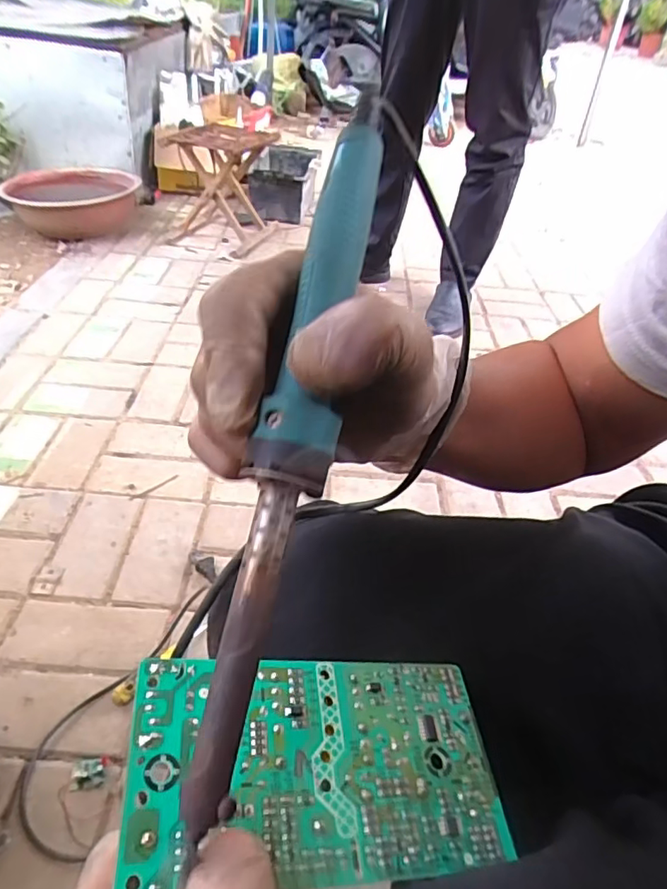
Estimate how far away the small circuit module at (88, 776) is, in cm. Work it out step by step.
Endpoints: (71, 773), (108, 773)
Physical size ≈ 3.8 cm
Size in the image = 108 - 71 = 37 px
Focal length ≈ 560 px
Depth = focal length · physical size / size in the image = 560 · 3.8 / 37 = 57.5 cm
